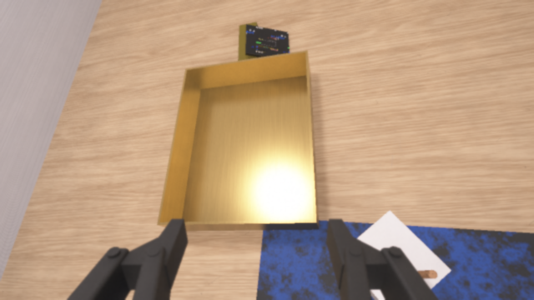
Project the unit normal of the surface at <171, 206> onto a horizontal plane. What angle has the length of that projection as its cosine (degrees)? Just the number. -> 0
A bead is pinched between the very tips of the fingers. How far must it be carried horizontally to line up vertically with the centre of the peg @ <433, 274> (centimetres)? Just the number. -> 10.8
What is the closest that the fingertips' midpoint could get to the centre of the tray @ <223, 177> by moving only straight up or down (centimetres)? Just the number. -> 18.3
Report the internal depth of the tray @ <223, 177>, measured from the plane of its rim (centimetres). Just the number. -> 5.2
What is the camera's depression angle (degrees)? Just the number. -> 62
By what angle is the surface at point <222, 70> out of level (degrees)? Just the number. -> 90
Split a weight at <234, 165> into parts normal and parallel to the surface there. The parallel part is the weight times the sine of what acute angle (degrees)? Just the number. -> 0
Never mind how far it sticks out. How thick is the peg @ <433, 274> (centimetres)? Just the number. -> 0.7
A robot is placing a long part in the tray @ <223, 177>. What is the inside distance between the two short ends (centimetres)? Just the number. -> 24.6
